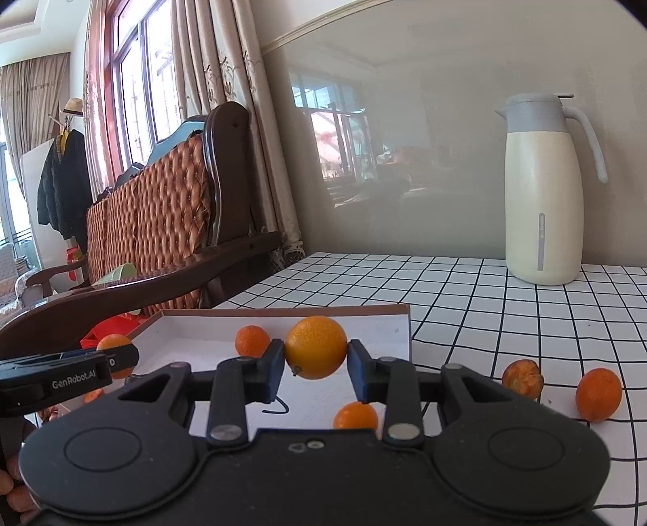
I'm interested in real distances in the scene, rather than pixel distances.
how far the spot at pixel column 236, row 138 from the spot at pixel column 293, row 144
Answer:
Around 138 mm, point to point.
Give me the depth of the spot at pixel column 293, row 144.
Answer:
Around 681 mm.
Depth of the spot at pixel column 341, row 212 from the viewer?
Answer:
The depth is 672 mm.
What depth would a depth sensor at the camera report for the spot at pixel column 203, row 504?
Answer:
Roughly 36 mm.
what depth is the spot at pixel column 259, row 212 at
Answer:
Its depth is about 732 mm.
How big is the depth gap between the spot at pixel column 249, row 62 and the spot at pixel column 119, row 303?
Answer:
Estimated 186 mm.
